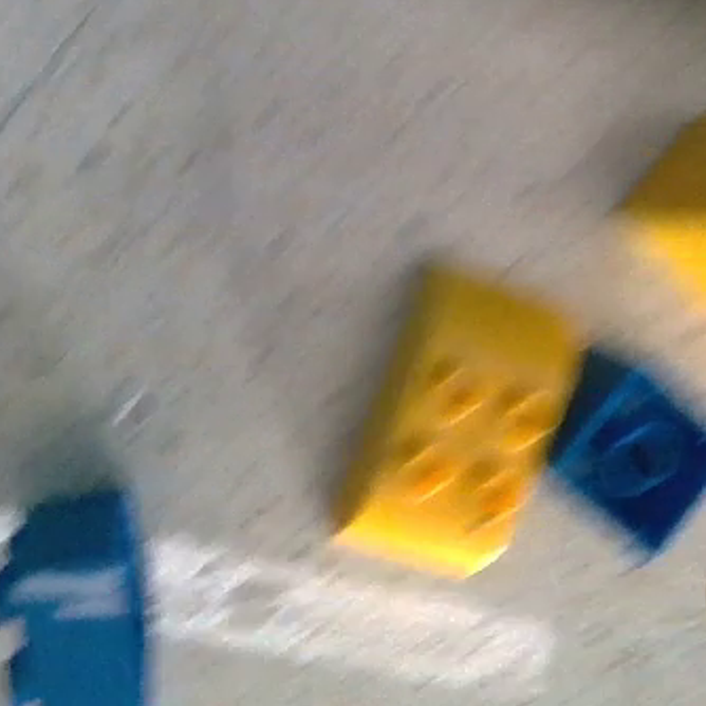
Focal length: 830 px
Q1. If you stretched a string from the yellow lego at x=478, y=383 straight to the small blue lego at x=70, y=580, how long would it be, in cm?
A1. Around 8.3 cm, point to point.

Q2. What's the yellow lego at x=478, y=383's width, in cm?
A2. Best guess: 3.5 cm.

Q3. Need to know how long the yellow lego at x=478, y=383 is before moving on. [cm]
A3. I make the yellow lego at x=478, y=383 about 5.9 cm.

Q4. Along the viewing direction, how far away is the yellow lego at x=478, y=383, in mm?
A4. About 161 mm.

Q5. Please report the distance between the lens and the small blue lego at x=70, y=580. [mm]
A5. 141 mm, roughly.

